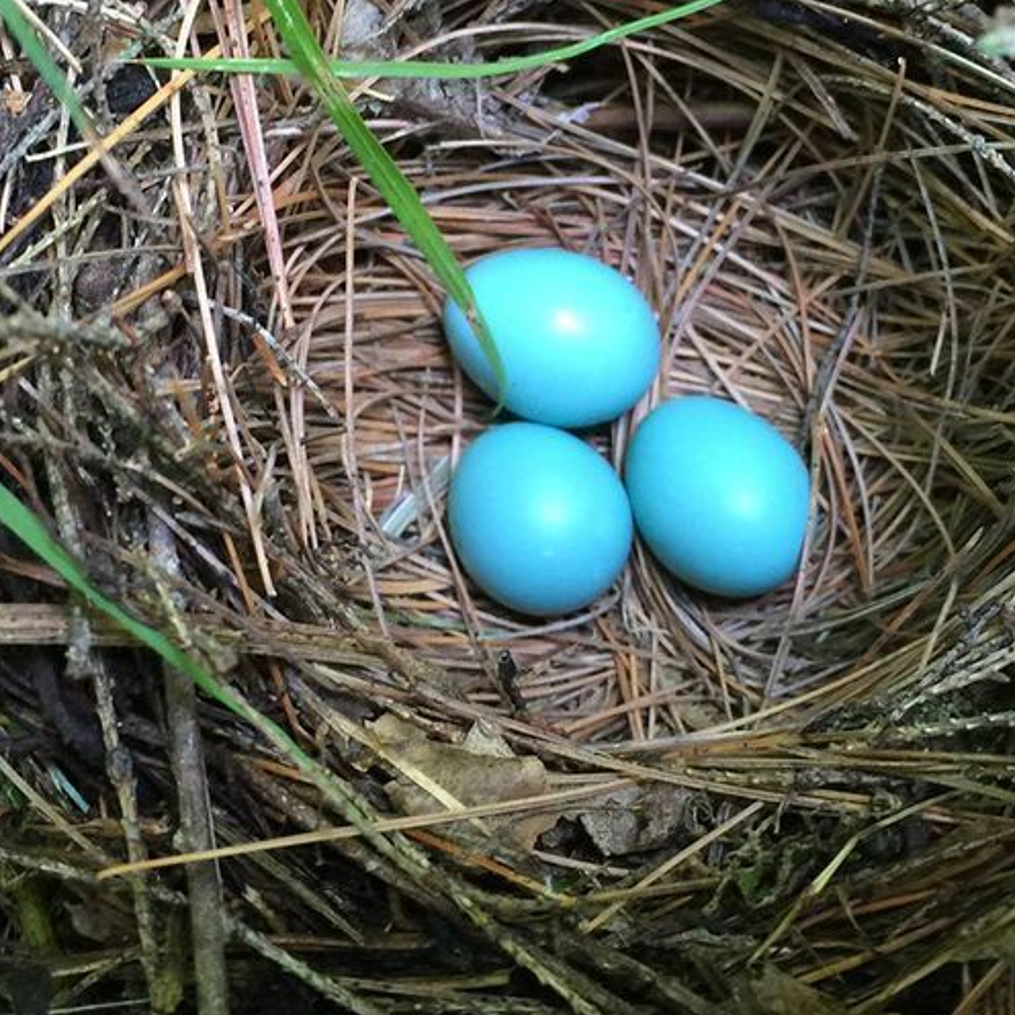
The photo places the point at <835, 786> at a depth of 19.3 cm.
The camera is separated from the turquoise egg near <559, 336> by 21.8 cm.
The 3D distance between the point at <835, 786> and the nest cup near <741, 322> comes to 7.0 cm.
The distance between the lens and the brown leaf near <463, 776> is 19.0 cm.
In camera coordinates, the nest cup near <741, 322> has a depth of 24.1 cm.
